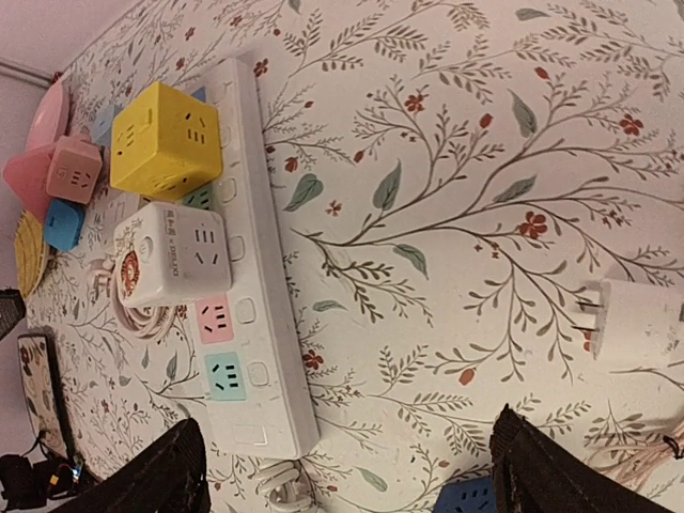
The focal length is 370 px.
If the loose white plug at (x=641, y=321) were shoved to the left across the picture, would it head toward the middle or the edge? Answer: the middle
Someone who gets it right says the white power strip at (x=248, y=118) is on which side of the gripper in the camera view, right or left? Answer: left
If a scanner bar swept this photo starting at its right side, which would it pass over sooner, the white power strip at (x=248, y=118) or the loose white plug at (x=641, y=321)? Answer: the loose white plug
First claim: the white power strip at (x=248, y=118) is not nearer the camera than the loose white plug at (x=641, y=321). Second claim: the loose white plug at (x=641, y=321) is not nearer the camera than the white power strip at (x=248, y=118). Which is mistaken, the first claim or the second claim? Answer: the second claim
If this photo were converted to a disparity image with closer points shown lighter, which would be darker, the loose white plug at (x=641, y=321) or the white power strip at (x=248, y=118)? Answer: the white power strip
